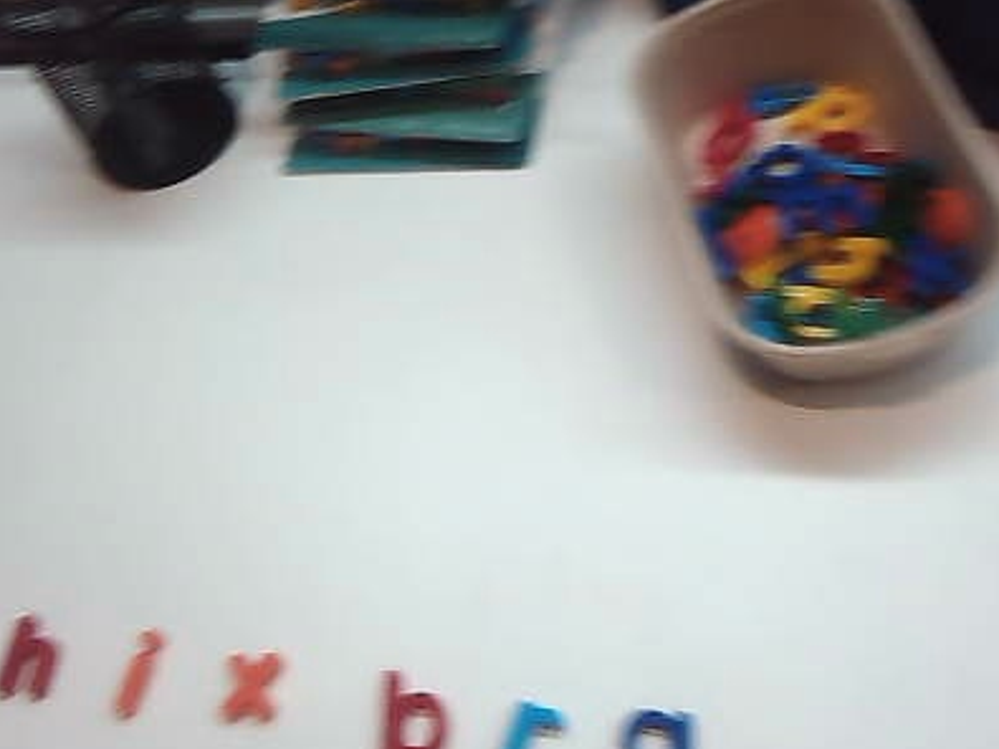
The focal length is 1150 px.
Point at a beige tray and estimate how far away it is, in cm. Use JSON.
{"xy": [962, 315], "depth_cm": 38.8}
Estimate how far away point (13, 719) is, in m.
0.432
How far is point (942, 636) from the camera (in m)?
0.379
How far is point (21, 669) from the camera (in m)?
0.442
